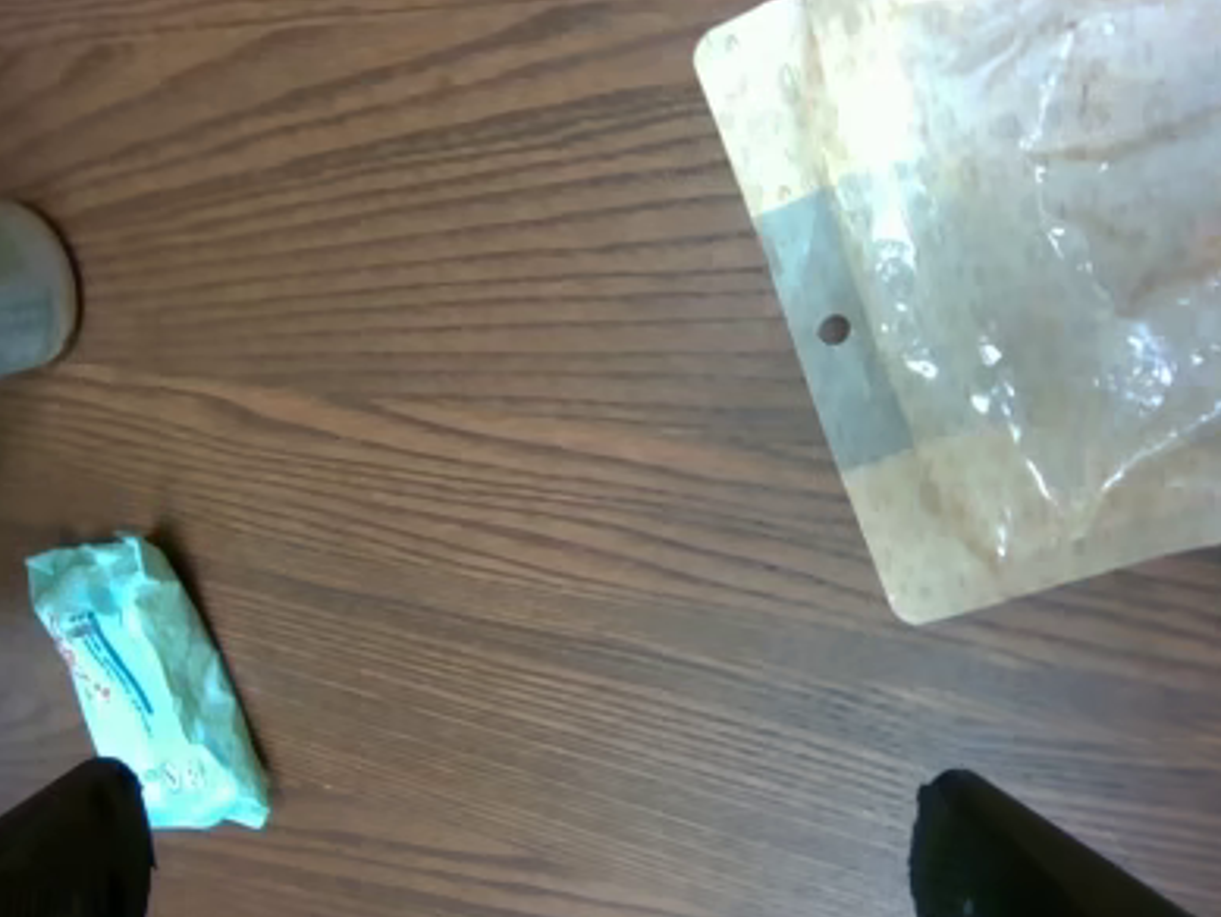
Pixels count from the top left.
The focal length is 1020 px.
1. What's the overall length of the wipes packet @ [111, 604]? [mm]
around 123mm
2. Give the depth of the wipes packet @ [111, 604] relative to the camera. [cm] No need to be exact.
I'd estimate 40cm.
